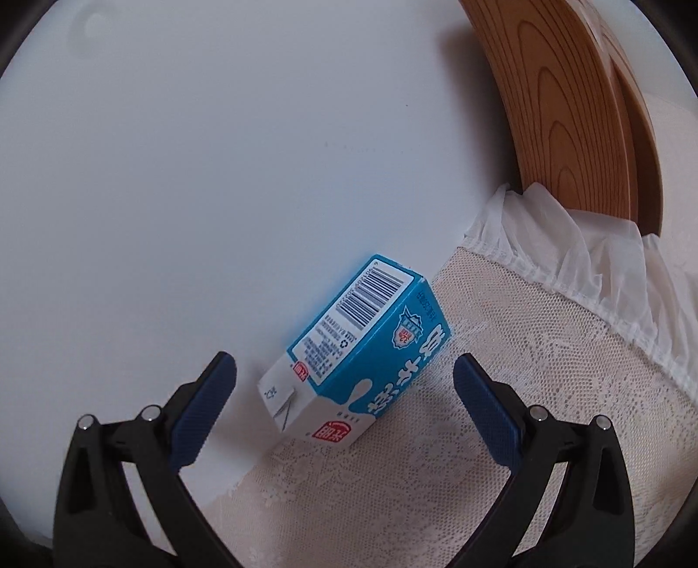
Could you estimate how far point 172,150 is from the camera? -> Maybe 73 mm.
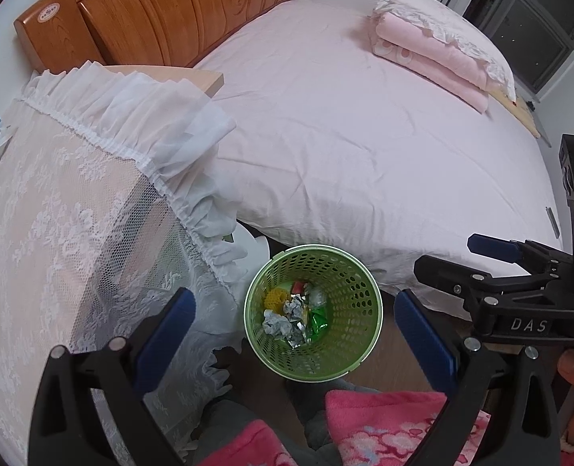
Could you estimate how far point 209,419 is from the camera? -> Maybe 417 mm.
